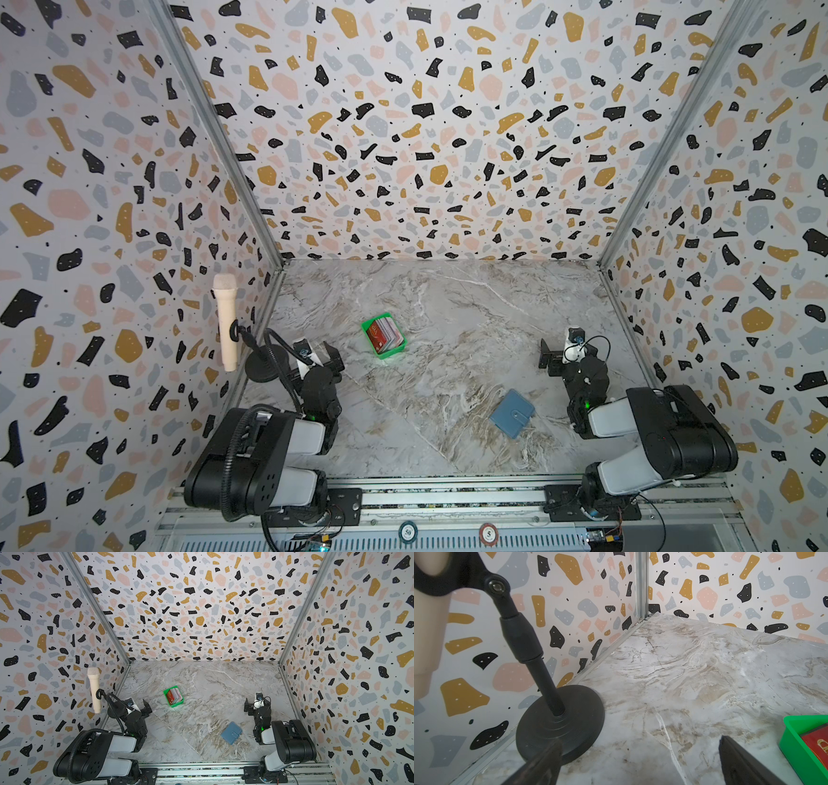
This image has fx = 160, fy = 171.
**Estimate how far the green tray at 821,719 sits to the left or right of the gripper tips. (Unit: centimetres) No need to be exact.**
Right by 21 cm

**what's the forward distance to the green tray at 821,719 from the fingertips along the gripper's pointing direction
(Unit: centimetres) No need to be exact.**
Approx. 7 cm

